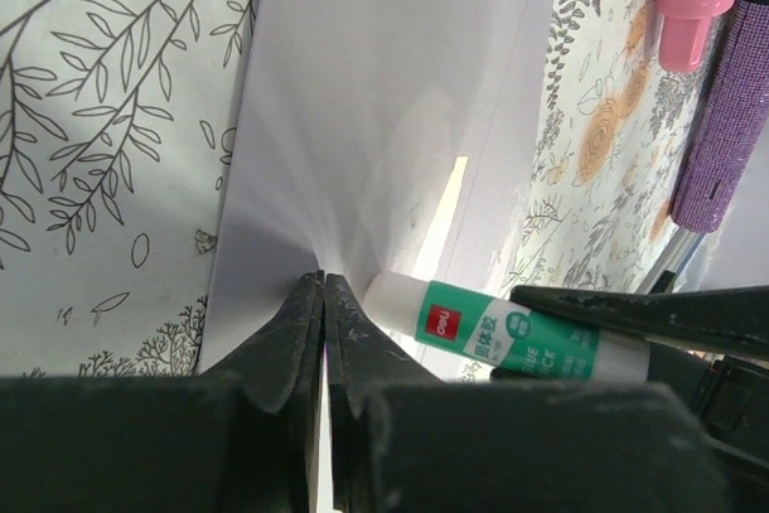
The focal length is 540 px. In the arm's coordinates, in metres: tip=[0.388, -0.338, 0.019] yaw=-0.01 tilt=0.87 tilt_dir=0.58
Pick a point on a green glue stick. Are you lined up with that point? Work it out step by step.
Green glue stick: pixel (460, 320)
Going straight down, the gripper lands at: (309, 276)
Error right in the picture ≈ 0.027 m
Error up in the picture ≈ -0.011 m
Picture right, in the arm's axes = (cos(yaw), sin(yaw)) = (cos(-0.01), sin(-0.01)) = (1.000, -0.010)
Picture up, in the arm's axes = (-sin(yaw), cos(yaw)) = (0.010, 1.000)
Move = error right × picture right + error up × picture up = 0.027 × (1.000, -0.010) + (-0.011) × (0.010, 1.000) = (0.027, -0.011) m
New position = tip + move = (0.388, -0.338) + (0.027, -0.011) = (0.415, -0.349) m
Distance to move = √(0.027² + (-0.011)²) = 0.029 m
Lined up (within 0.02 m)? 0.029 ≥ 0.02, so no
